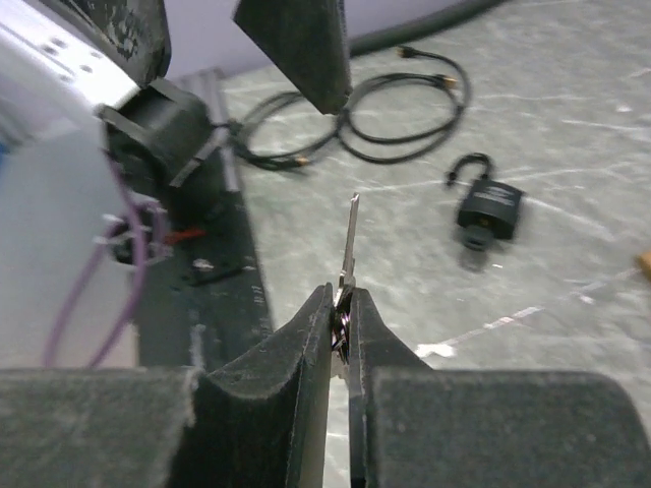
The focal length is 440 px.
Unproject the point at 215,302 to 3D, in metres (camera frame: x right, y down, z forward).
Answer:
(-0.102, 0.055, 0.424)

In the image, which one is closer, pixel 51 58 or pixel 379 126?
pixel 51 58

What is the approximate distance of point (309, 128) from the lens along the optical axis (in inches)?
21.91

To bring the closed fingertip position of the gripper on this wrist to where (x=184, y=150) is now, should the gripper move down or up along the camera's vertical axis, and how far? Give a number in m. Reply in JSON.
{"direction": "up", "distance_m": 0.099}

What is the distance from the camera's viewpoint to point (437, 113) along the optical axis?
525mm

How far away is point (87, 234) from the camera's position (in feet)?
1.695

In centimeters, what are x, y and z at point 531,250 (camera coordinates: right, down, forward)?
(18.7, 0.6, 38.7)

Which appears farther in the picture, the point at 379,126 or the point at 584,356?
the point at 379,126

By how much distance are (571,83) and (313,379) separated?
0.572 meters

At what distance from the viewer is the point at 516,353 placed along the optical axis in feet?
1.102

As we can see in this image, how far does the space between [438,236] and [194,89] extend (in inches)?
17.51

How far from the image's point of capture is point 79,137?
64.3 centimetres

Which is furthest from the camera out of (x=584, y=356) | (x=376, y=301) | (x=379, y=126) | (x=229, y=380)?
(x=379, y=126)

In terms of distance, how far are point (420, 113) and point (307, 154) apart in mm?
148

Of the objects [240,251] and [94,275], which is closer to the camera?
[240,251]

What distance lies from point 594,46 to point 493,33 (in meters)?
0.134

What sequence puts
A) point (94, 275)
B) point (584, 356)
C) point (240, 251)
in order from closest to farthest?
point (584, 356)
point (240, 251)
point (94, 275)

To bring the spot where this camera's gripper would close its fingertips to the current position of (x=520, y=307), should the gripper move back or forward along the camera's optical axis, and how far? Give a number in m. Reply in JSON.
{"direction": "forward", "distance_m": 0.208}

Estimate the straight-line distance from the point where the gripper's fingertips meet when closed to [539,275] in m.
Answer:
0.287

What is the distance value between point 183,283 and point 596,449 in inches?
17.31

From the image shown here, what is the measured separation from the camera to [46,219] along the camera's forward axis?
54.9cm

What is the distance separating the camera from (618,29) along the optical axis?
55.5 cm

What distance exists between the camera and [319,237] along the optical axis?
448 millimetres

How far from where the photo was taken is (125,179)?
0.418 m

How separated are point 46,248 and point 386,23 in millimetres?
564

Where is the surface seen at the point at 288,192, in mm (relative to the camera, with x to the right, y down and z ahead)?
(-40, -57, 497)

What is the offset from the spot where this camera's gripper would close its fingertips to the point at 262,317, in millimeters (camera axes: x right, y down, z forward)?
(-62, 49, 257)
